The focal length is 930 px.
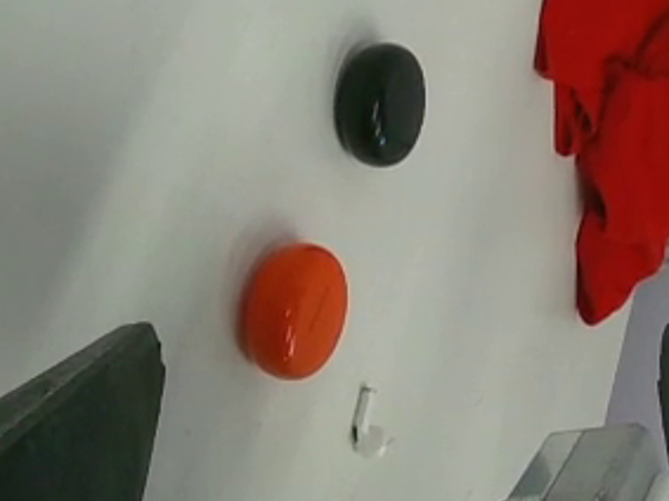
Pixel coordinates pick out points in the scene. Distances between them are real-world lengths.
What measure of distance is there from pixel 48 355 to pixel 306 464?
0.157m

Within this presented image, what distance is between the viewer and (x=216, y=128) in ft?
0.963

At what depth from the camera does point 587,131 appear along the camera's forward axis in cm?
64.0

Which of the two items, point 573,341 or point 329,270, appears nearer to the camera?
point 329,270

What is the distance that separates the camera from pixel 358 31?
36.2 centimetres

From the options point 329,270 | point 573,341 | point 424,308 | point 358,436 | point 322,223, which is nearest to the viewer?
point 329,270

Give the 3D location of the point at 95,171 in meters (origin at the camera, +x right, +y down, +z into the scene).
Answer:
(-0.063, -0.021, 0.251)

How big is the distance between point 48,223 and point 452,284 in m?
0.288

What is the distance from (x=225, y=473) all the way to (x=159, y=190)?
0.362 feet

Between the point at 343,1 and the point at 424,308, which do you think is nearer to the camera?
the point at 343,1

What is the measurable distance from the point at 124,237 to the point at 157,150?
0.027m

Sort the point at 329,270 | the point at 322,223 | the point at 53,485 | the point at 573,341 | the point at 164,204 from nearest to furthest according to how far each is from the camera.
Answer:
the point at 53,485
the point at 164,204
the point at 329,270
the point at 322,223
the point at 573,341

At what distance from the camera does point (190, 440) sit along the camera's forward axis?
307 mm

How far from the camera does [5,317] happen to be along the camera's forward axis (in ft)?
0.764

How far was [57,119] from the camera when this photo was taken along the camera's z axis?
0.237 metres

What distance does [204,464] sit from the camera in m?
0.316

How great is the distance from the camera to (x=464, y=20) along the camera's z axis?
452 mm

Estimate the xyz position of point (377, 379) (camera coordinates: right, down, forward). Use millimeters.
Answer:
(20, 59, 427)

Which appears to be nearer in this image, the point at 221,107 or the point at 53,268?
the point at 53,268

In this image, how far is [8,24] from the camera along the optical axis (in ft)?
0.718

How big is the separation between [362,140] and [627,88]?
35.4cm

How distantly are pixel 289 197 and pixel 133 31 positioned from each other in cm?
9.9

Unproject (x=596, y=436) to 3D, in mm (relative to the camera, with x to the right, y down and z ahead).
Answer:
(56, 39, 193)
